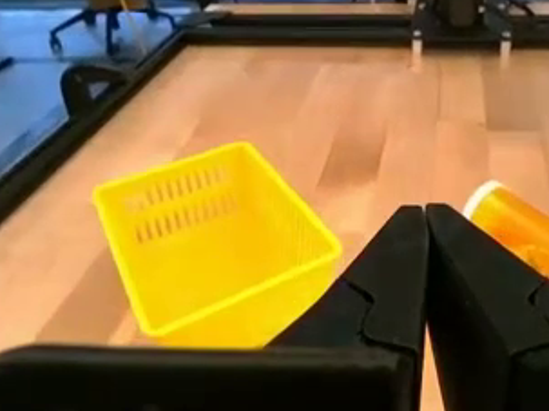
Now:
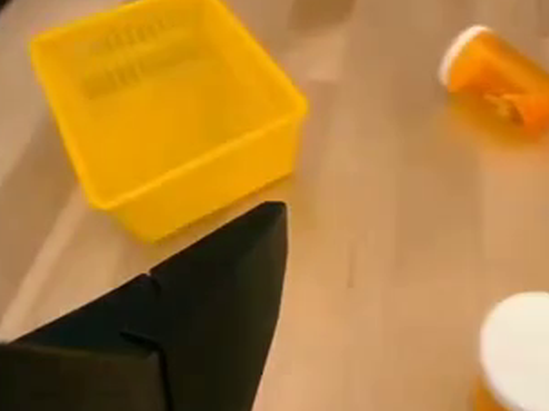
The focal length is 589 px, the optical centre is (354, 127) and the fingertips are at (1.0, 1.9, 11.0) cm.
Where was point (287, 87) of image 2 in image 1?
[324, 232]
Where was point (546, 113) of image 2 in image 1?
out of view
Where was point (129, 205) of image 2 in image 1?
[179, 331]
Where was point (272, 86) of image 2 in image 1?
[310, 231]
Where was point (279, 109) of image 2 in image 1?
[317, 250]
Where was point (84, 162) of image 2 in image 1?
[138, 293]
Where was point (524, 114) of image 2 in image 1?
[540, 263]
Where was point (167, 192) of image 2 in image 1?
[214, 321]
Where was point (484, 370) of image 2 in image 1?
out of view
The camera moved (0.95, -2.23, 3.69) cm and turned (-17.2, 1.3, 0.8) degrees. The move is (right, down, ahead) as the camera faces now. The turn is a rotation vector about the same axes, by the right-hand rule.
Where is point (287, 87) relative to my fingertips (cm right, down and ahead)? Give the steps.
Same point in image 1: (324, 232)
Lens distortion: small
Corrected for the turn = (324, 232) rotated by (17.2, -1.3, -0.8) degrees = (311, 54)
Parallax in y = 54 - 87 = -33 px
Pixels from centre = 54 - 127 = -73 px
Depth = (focal length * move down - pixels from centre * move ahead) / parallax = (589 * (-2.23) - (-73) * 3.69) / (-33) = (-1313.47 - (-269.37)) / (-33) = -1044.1 / (-33) = 31.6 cm
Right of the camera = (x - centre x) * depth / focal length = (287 - 354) * 31.6 / 589 = -3.6 cm
Down from the camera = (y - centre y) * depth / focal length = (87 - 127) * 31.6 / 589 = -2.1 cm
Offset = (right, down, depth) - fingertips = (-3.6, -2.1, 31.6) - (1.0, 1.9, 11.0) = (-4.6, -4.0, 20.6) cm
Between the fingers? no
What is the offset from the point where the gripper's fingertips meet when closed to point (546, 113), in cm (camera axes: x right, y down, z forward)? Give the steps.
Same point in image 1: out of view, so can't triangulate
Depth by eye ≈ 34.0 cm
Right of the camera = (x - centre x) * depth / focal length = (546 - 354) * 34.0 / 589 = 11.1 cm
Down from the camera = (y - centre y) * depth / focal length = (113 - 127) * 34.0 / 589 = -0.8 cm
Offset = (right, down, depth) - fingertips = (11.1, -0.8, 34.0) - (1.0, 1.9, 11.0) = (10.1, -2.7, 23.0) cm
Between the fingers? no
